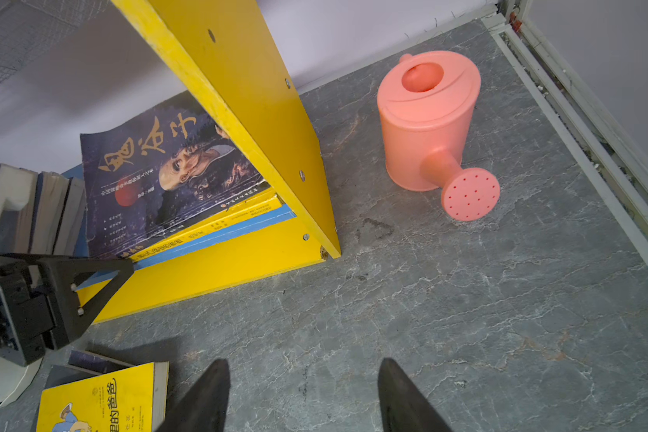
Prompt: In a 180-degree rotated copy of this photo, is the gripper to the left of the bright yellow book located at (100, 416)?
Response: yes

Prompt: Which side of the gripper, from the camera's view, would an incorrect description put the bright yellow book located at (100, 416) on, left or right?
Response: right

